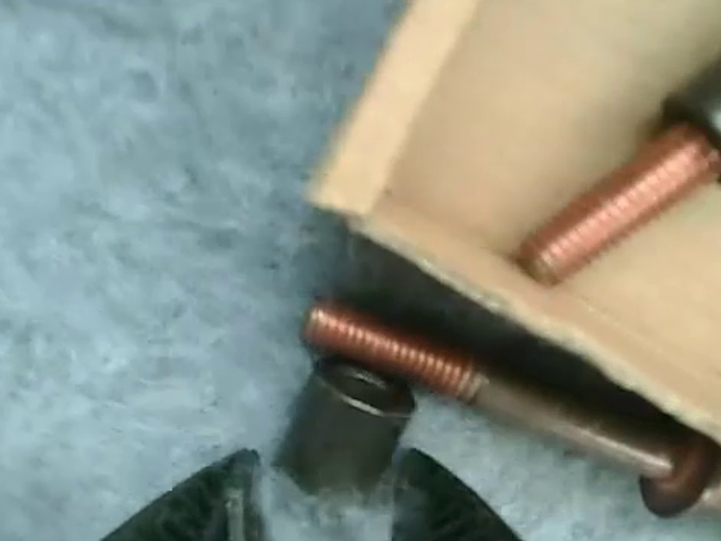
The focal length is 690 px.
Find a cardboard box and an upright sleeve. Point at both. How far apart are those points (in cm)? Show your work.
Cardboard box: at (477, 86), depth ≈ 10.1 cm
Upright sleeve: at (348, 421), depth ≈ 10.8 cm
Offset in the image plane ≈ 5.3 cm
Depth offset = 10.8 - 10.1 = 0.7 cm
Straight-line distance = √(offset in the image plane² + depth offset²) = √(5.3² + 0.7²) = 5.3 cm
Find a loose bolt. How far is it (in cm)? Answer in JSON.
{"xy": [538, 413], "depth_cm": 11.0}
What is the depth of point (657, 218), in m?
0.105
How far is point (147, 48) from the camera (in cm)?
10.2
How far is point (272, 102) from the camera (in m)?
0.104
